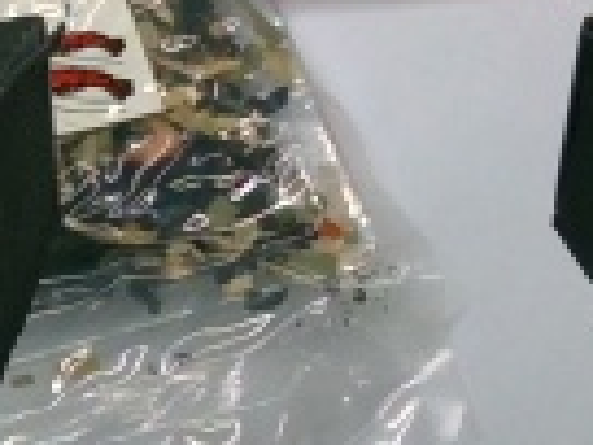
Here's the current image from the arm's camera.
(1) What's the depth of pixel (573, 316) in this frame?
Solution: 8.3 inches.
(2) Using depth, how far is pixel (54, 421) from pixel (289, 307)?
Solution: 2.0 inches.
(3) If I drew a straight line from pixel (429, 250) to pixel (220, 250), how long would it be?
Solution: 1.9 inches.
